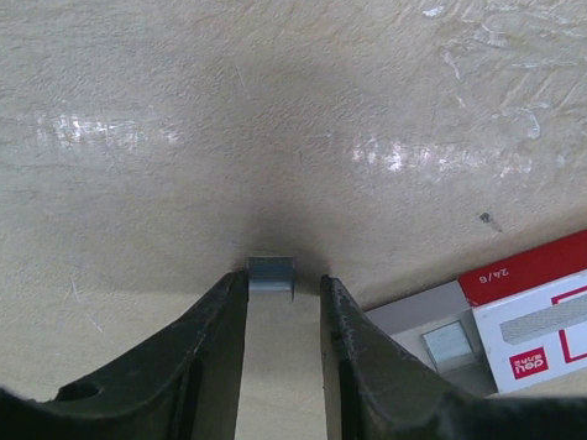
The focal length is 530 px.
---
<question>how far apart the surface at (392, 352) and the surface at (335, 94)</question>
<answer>The distance is about 6.2 cm.</answer>
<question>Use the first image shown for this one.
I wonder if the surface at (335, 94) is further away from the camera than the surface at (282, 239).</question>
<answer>Nope.</answer>
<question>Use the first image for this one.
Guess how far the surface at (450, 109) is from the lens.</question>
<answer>That's 12.7 cm.</answer>
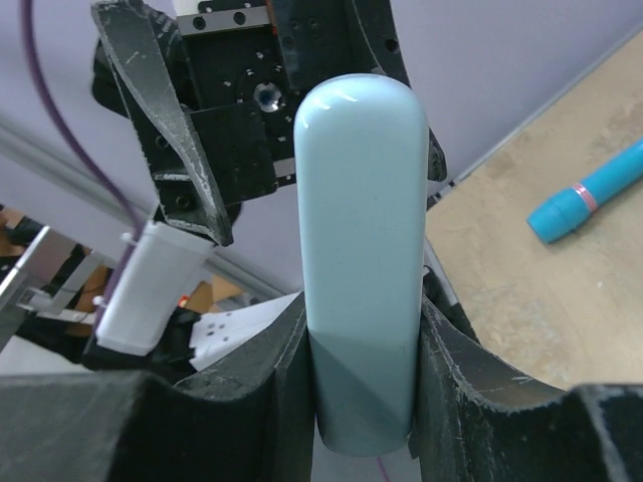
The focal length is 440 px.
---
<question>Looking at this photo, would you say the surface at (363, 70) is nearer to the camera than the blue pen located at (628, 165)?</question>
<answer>Yep.</answer>
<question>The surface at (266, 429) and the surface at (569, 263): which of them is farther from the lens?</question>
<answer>The surface at (569, 263) is farther.</answer>
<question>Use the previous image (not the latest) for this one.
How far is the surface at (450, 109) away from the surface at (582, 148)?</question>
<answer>Around 3.8 cm.</answer>
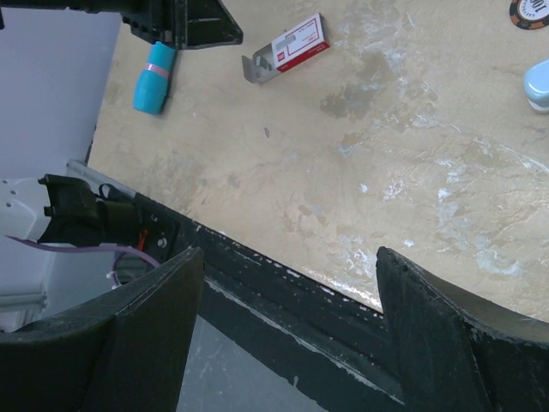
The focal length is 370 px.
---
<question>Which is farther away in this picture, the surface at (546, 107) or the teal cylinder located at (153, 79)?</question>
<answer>The teal cylinder located at (153, 79) is the farther one.</answer>
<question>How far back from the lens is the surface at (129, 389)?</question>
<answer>Estimated at 8.4 cm.</answer>
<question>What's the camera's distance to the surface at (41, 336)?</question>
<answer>About 6.3 cm from the camera.</answer>
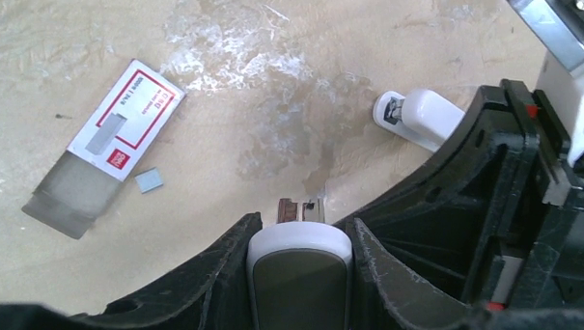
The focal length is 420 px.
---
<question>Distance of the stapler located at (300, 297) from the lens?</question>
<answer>Roughly 11.3 cm from the viewpoint.</answer>
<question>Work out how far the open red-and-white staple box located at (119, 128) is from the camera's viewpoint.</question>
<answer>Roughly 26.0 cm.</answer>
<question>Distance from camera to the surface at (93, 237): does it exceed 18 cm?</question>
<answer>Yep.</answer>
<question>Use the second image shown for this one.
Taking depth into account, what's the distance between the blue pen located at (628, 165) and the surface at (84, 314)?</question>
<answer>It comes to 151.0 cm.</answer>
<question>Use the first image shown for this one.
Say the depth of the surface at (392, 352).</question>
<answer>Close to 9.1 cm.</answer>
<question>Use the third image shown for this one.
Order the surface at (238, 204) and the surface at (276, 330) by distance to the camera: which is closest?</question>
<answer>Pretty sure it's the surface at (276, 330).</answer>
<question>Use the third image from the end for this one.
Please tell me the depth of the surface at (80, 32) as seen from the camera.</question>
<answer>It's 57.4 cm away.</answer>
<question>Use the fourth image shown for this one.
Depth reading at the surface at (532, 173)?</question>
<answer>It's about 15.2 cm away.</answer>
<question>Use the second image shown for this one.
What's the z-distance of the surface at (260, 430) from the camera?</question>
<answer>Looks like 6.5 cm.</answer>
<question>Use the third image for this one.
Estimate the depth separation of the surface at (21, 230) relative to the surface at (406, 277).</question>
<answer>Estimated 34.2 cm.</answer>
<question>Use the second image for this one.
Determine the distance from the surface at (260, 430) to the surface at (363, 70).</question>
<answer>Straight line: 19.7 cm.</answer>
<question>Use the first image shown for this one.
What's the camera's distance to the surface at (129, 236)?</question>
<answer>Maybe 14.2 cm.</answer>
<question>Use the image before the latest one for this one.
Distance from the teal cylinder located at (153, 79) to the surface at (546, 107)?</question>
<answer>Around 49.8 cm, point to point.</answer>
